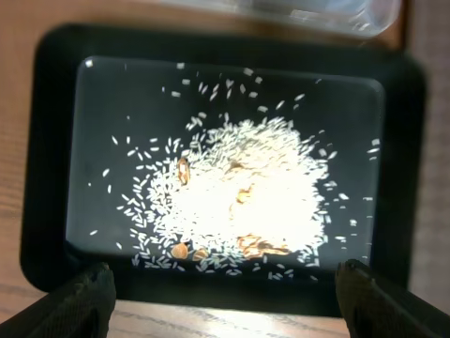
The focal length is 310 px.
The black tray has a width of 27.2 cm.
